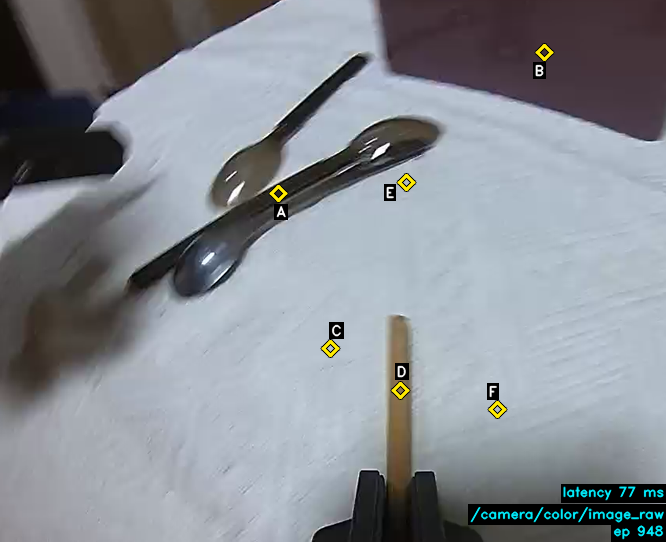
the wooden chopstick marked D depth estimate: 5.5 inches.
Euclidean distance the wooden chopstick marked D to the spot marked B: 7.6 inches.
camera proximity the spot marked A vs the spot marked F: The spot marked F.
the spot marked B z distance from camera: 8.6 inches.
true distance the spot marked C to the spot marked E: 3.6 inches.
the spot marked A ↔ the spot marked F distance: 5.4 inches.
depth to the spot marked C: 6.3 inches.
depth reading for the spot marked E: 8.4 inches.
